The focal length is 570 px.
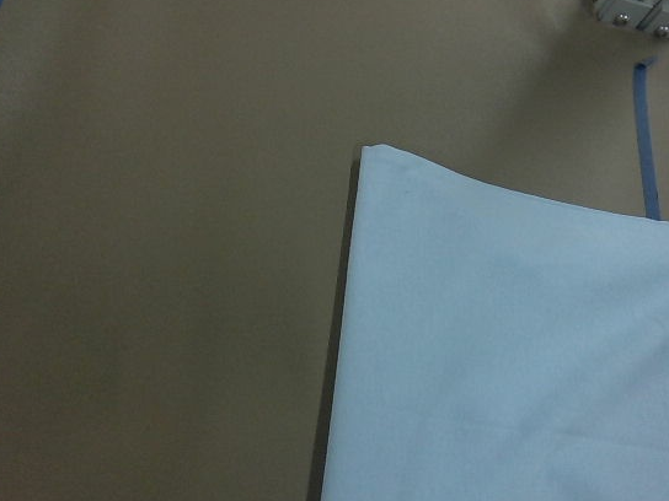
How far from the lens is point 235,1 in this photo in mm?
350

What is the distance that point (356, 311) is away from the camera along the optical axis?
11.30 inches

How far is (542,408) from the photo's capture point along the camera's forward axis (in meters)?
0.283

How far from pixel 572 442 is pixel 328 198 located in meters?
0.176

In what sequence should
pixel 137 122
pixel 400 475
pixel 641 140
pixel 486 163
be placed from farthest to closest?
pixel 641 140
pixel 486 163
pixel 137 122
pixel 400 475

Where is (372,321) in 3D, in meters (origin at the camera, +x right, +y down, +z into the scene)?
(0.019, 0.035, 0.286)

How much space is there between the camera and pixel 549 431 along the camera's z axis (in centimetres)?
27.9

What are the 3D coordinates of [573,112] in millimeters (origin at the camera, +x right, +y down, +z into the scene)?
(154, -89, 363)

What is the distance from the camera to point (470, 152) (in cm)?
33.8

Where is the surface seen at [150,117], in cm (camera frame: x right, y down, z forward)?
(-9.8, -7.1, 30.9)

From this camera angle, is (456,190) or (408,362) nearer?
(408,362)

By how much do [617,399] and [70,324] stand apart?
271mm

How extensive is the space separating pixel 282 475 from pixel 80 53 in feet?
0.806

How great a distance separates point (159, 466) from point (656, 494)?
0.777 feet

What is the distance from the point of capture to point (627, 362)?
0.990 ft

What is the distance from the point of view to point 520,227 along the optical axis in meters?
0.323

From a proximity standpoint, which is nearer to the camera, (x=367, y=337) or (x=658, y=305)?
(x=367, y=337)

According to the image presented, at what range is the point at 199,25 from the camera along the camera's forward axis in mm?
338

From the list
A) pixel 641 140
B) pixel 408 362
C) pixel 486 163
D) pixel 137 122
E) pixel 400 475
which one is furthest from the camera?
pixel 641 140

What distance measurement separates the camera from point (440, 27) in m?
0.372

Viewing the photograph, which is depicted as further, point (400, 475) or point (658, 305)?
point (658, 305)

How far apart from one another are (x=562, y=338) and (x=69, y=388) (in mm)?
242

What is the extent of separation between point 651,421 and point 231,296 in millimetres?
225
